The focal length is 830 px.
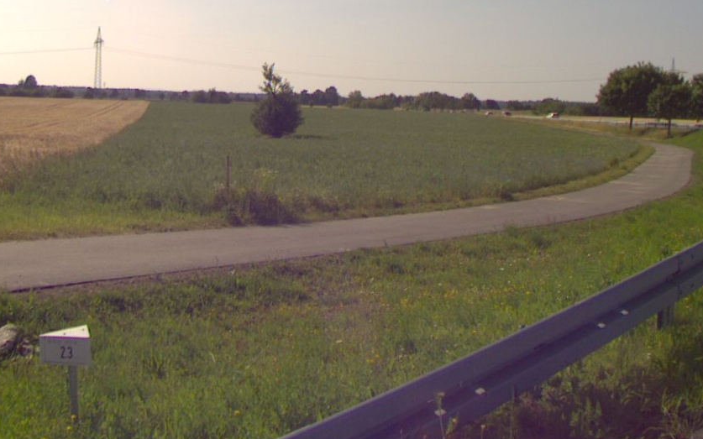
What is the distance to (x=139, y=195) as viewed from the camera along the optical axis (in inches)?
636

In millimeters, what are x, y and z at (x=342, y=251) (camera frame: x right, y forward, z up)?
(-164, 12646, -438)

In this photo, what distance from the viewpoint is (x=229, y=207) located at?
1613 cm

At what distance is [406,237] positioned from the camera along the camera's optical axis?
15308mm

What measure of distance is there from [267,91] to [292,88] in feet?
8.32

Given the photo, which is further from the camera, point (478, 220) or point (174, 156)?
point (174, 156)

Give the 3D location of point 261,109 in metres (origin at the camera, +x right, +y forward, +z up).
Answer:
(-8.04, 75.60, 9.54)

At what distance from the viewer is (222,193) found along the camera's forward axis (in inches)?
680

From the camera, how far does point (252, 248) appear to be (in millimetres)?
12430

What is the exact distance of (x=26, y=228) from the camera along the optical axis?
12564 mm

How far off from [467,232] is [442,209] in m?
5.83

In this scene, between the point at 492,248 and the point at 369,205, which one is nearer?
the point at 492,248

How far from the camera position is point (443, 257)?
13262 mm

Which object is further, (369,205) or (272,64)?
(272,64)

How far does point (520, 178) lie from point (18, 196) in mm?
20043

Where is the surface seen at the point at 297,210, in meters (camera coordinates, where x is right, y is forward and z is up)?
(-1.14, 17.69, 0.17)

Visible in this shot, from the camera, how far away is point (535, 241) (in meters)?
16.3

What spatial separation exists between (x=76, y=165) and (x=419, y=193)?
9.58 meters

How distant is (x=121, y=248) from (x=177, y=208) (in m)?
5.70

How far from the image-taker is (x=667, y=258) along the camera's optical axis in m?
8.59

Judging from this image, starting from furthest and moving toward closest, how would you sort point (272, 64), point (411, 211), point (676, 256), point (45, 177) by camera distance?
point (272, 64)
point (411, 211)
point (45, 177)
point (676, 256)

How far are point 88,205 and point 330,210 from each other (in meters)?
5.74

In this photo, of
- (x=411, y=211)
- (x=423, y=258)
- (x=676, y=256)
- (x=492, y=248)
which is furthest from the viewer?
(x=411, y=211)
